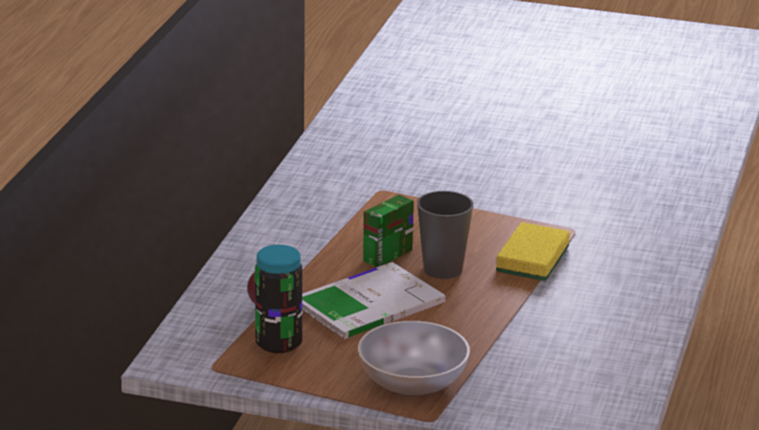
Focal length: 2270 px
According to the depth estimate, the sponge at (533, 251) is 10 feet from the camera.
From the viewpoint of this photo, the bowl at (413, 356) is 10 feet away.
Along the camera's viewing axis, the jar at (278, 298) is 10 feet out.
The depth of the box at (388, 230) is 10 feet.
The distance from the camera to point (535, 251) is 10 feet.
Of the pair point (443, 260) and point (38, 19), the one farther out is point (38, 19).
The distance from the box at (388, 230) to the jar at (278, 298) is 1 foot.
